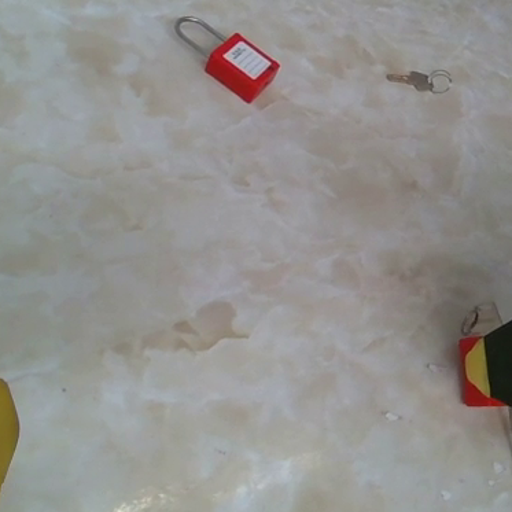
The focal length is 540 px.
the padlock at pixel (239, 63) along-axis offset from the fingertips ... 0.355m.
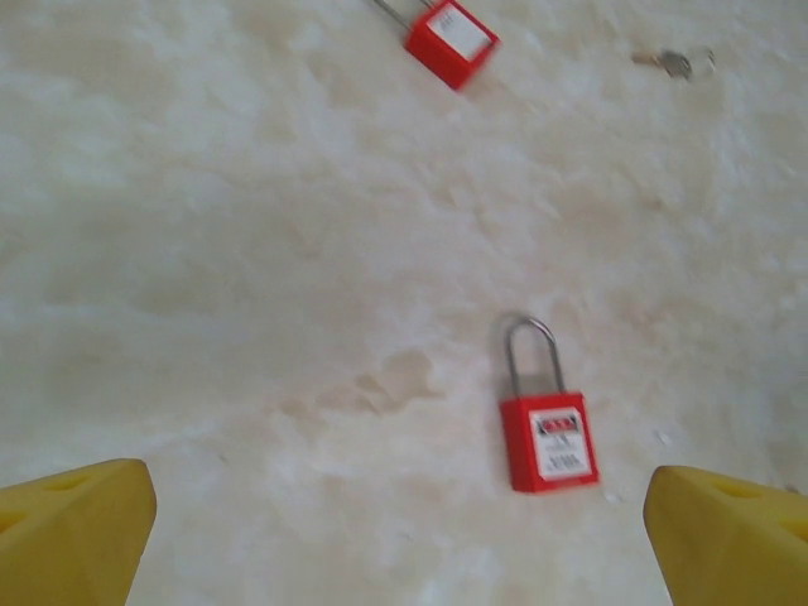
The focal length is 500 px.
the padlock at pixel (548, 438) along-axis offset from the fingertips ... 0.116m.
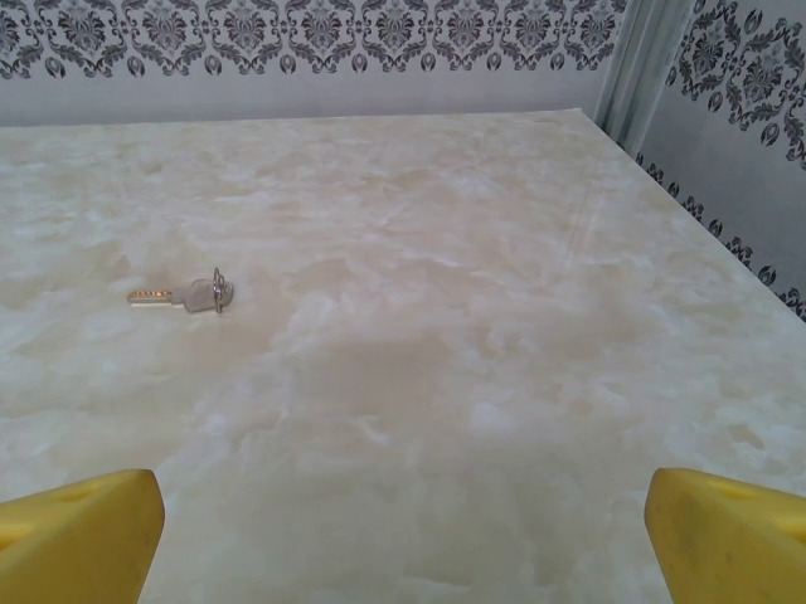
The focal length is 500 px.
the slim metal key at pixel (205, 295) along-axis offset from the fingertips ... 0.169m.
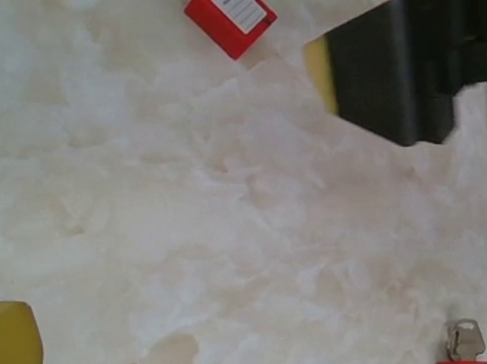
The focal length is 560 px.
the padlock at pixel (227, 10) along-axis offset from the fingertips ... 0.274m.
